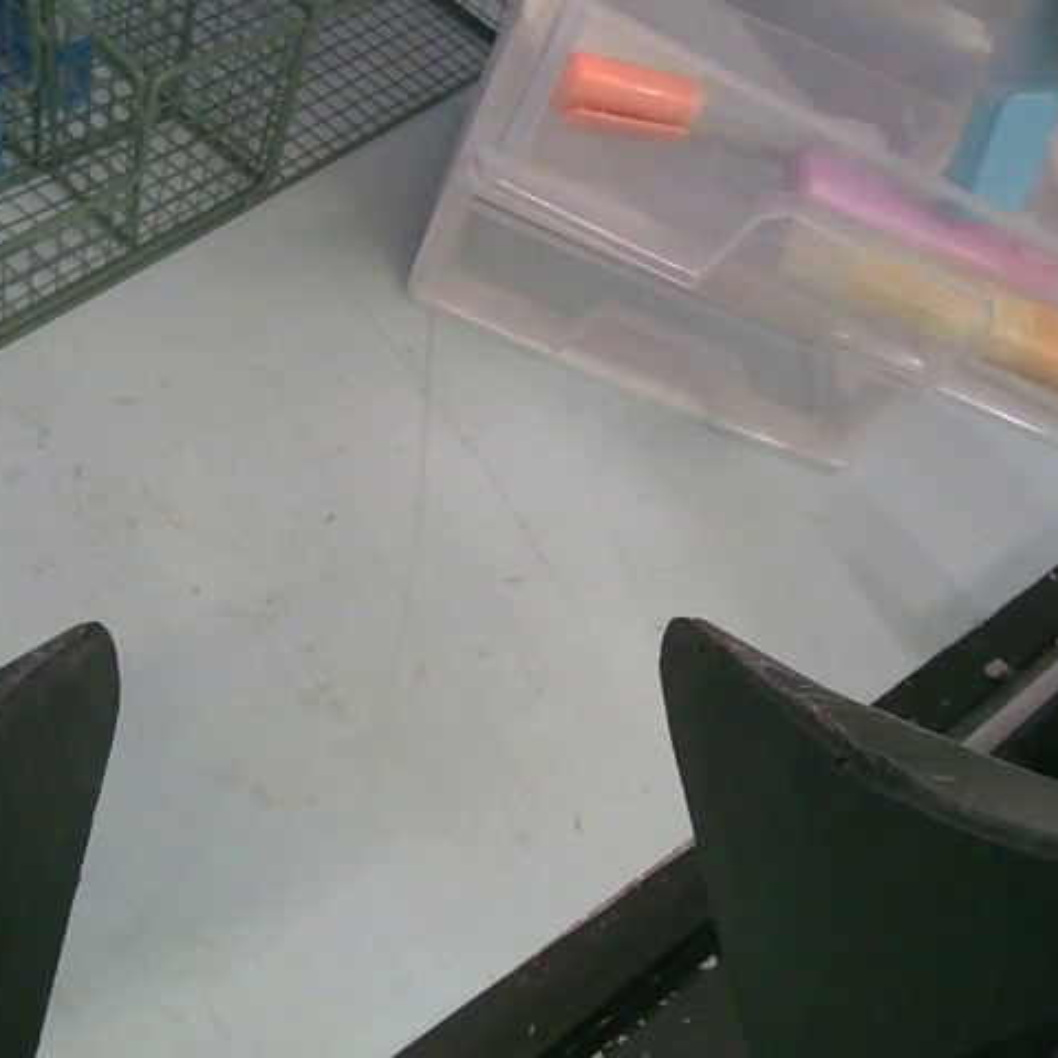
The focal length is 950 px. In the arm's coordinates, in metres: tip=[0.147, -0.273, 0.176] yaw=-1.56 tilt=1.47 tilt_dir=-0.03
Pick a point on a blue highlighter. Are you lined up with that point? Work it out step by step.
Blue highlighter: pixel (997, 164)
Where the gripper would land, going straight down: (215, 887)
Error right in the picture ≈ 0.210 m
Error up in the picture ≈ 0.204 m
Picture right, in the arm's axes = (cos(yaw), sin(yaw)) = (cos(-1.56), sin(-1.56)) = (0.011, -1.000)
Picture up, in the arm's axes = (-sin(yaw), cos(yaw)) = (1.000, 0.011)
Move = error right × picture right + error up × picture up = 0.210 × (0.011, -1.000) + 0.204 × (1.000, 0.011) = (0.206, -0.208) m
Target = tip + move = (0.147, -0.273) + (0.206, -0.208) = (0.353, -0.481) m
Length of the move = √(0.206² + (-0.208)²) = 0.293 m
Lined up (within 0.02 m)? 0.293 ≥ 0.02, so no
